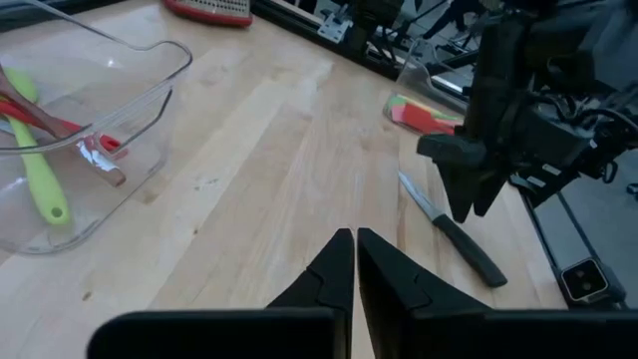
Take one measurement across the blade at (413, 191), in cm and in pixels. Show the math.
Actual span: about 7.2 cm
Edge pixels: (399, 177), (437, 216)
Apparent span = sqrt((437 - 399)^2 + (216 - 177)^2) = 54 px
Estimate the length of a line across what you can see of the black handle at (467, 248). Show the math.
Actual span: about 10.0 cm
Edge pixels: (439, 216), (500, 285)
Apparent span = sqrt((500 - 439)^2 + (285 - 216)^2) = 92 px
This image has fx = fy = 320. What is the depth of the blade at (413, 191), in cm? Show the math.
Distance from the camera = focal length * actual span / apparent span = 320 * 7.2 / 54 = 42.7 cm
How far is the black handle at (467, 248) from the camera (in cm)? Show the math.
Distance from the camera = focal length * actual span / apparent span = 320 * 10.0 / 92 = 34.8 cm
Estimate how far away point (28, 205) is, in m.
0.234
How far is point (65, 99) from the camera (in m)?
0.317
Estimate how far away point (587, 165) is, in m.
0.726
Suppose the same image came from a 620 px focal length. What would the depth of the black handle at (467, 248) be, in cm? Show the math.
Distance from the camera = focal length * actual span / apparent span = 620 * 10.0 / 92 = 67.4 cm
